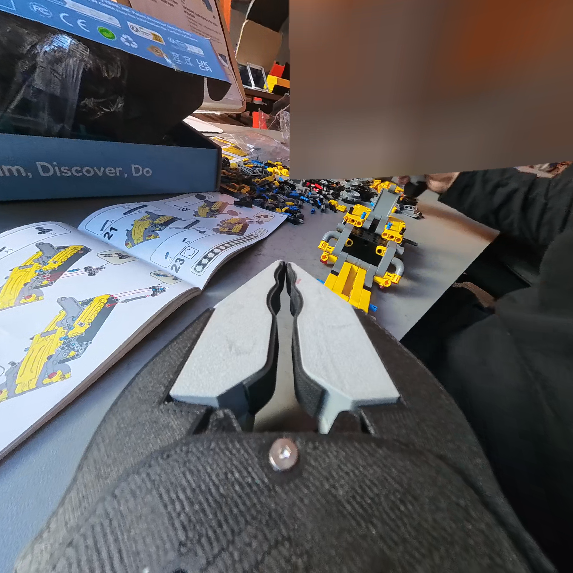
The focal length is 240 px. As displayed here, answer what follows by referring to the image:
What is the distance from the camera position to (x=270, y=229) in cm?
28.7

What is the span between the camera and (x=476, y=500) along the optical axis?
4.6cm

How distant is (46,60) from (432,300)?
378 millimetres

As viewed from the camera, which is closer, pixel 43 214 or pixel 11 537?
pixel 11 537

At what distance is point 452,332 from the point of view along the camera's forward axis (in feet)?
0.996

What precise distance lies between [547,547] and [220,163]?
17.37 inches

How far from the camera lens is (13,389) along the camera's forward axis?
108 millimetres

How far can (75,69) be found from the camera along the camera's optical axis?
17.6cm

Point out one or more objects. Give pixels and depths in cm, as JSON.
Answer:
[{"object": "booklet", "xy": [102, 279], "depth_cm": 15.6}]

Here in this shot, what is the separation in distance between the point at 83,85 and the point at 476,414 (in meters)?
0.451

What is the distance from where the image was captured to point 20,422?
0.100 metres

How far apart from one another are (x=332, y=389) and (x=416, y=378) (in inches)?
0.99

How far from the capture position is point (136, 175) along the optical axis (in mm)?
262

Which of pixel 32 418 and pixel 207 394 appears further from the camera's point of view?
pixel 32 418

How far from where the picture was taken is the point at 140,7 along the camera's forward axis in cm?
37.9

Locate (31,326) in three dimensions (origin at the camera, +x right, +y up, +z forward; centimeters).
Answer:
(-13.7, -2.1, 12.9)

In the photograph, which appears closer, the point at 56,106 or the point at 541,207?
the point at 56,106

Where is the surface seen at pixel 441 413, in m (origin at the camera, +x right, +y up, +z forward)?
(0.039, -0.032, 0.061)
